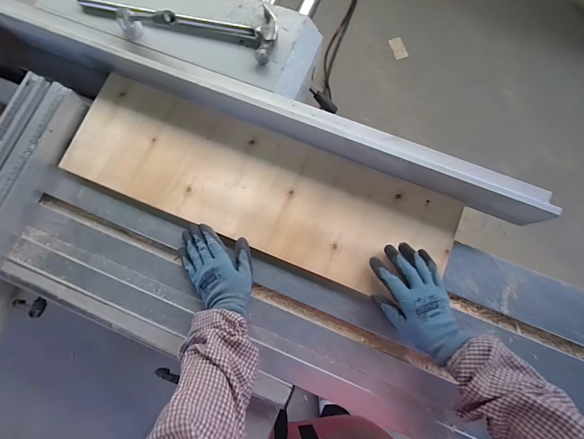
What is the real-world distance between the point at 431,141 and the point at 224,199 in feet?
4.060

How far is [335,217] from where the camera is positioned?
51.8 centimetres

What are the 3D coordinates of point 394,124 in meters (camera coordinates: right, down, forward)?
(0.484, -0.448, 1.504)

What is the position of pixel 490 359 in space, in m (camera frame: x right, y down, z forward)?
(0.244, 0.172, 0.383)

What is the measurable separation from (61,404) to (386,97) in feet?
6.330

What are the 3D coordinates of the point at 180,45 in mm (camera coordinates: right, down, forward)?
(-196, -304, 546)

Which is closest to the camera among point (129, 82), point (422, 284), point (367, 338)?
point (422, 284)

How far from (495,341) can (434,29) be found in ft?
5.274

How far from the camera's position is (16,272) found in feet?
1.659

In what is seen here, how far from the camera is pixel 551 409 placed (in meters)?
0.337

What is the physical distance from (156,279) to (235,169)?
22.9 centimetres

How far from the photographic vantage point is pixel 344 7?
1.494 meters

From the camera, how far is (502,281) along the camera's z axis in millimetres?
515

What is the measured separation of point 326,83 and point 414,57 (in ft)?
1.396

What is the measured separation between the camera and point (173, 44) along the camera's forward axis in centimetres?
54.4

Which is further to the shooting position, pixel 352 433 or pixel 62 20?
pixel 352 433

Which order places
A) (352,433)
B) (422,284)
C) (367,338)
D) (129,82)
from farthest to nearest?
(352,433) > (129,82) > (367,338) > (422,284)

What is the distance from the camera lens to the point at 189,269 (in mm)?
495

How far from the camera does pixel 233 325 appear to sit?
1.337 ft

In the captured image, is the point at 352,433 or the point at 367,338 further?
the point at 352,433

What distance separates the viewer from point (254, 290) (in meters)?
0.517

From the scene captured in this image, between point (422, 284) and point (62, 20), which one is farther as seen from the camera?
point (62, 20)

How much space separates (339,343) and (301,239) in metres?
0.178
